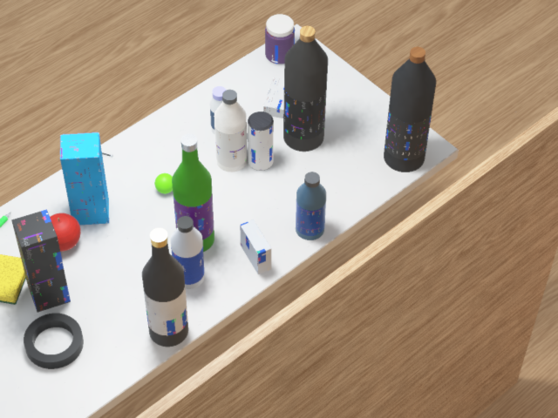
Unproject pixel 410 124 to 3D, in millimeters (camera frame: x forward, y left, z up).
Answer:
(2602, -264, 169)

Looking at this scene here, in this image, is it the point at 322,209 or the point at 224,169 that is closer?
the point at 322,209

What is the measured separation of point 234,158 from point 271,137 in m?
0.094

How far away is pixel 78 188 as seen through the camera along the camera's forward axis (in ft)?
8.306

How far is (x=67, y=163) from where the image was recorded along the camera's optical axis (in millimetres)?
2470

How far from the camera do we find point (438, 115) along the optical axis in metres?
3.661

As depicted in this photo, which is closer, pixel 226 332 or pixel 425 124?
pixel 425 124

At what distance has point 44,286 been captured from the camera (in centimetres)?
243.8

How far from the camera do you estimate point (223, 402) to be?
2.010 meters

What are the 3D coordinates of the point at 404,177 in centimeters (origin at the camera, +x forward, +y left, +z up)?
(271.1, -26.2, 6.7)

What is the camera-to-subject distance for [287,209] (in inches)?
104.51

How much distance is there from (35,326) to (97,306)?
12.8 centimetres

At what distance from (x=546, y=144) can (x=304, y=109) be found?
0.562 meters

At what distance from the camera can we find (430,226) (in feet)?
7.054

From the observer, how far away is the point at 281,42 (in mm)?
2851

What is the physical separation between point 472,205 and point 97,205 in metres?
0.782

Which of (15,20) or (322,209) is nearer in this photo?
(322,209)
